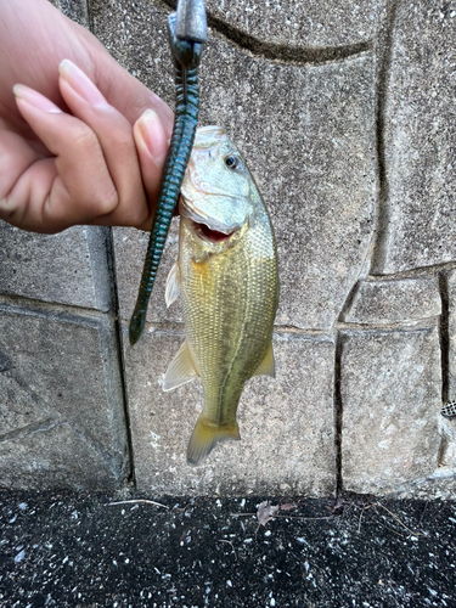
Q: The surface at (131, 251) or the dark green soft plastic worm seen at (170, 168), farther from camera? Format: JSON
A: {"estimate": "surface at (131, 251)"}
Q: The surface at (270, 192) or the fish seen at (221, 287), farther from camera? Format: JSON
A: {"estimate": "surface at (270, 192)"}
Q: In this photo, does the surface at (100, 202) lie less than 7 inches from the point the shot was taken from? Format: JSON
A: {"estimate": false}
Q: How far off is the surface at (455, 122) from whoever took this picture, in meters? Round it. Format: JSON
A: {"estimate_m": 0.34}
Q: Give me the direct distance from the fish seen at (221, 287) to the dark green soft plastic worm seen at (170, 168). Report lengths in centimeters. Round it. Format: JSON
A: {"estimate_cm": 7}
